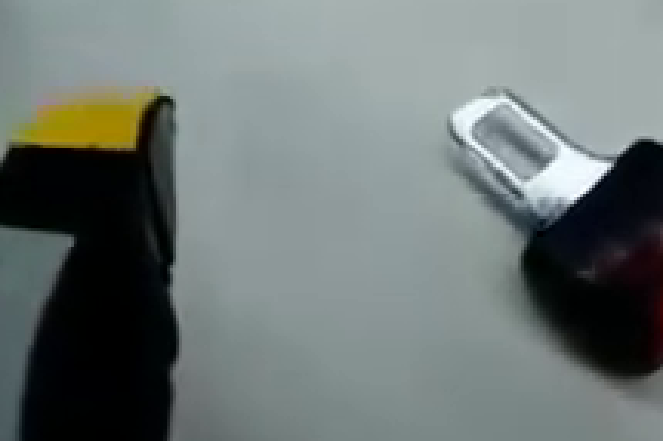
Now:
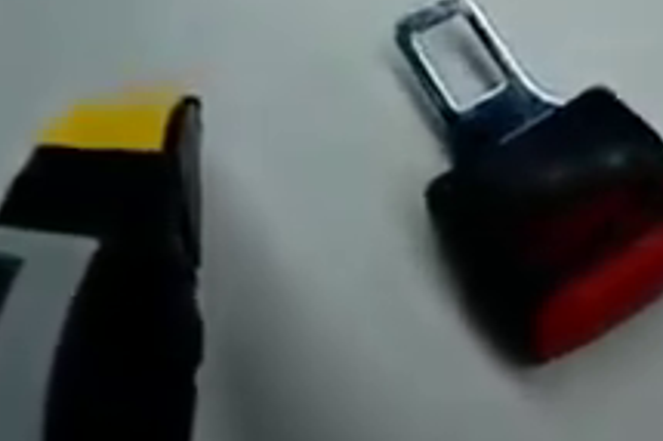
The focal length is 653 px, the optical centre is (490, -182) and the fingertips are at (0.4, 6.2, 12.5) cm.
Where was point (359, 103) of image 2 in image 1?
[426, 193]
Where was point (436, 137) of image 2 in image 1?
[507, 208]
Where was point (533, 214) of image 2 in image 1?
[617, 247]
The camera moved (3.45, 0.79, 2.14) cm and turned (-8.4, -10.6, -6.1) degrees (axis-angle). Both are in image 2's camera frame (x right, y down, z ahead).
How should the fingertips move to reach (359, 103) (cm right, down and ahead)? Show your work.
Match in image 1: (426, 193)
Lens distortion: noticeable, but triangulation still works here
Corrected for the turn = (426, 193) rotated by (8.4, 10.6, 6.1) degrees = (516, 71)
Disparity in x = 516 − 359 = 157 px
Pixels from centre = 516 − 490 = 26 px
Depth = (focal length × move right − pixels from centre × move ahead) / disparity = (653 × 3.45 − 26 × 2.14) / 157 = (2252.85 − 55.64) / 157 = 2197.21 / 157 = 14.0 cm
Right of the camera ≈ -3.0 cm
Down from the camera ≈ 6.6 cm
Offset = (right, down, depth) − fingertips = (-3.0, 6.6, 14.0) − (0.4, 6.2, 12.5) = (-3.4, 0.4, 1.5) cm
Between the fingers? maybe
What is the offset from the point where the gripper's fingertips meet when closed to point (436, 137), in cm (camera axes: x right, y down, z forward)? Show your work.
Match in image 1: (507, 208)
Lens distortion: noticeable, but triangulation still works here
Corrected for the turn = (507, 208) rotated by (8.4, 10.6, 6.1) degrees = (589, 99)
Disparity in x = 589 − 436 = 153 px
Pixels from centre = 589 − 490 = 99 px
Depth = (focal length × move right − pixels from centre × move ahead) / disparity = (653 × 3.45 − 99 × 2.14) / 153 = (2252.85 − 211.86) / 153 = 2040.99 / 153 = 13.3 cm
Right of the camera ≈ -1.2 cm
Down from the camera ≈ 7.1 cm
Offset = (right, down, depth) − fingertips = (-1.2, 7.1, 13.3) − (0.4, 6.2, 12.5) = (-1.6, 0.9, 0.8) cm
Between the fingers? maybe
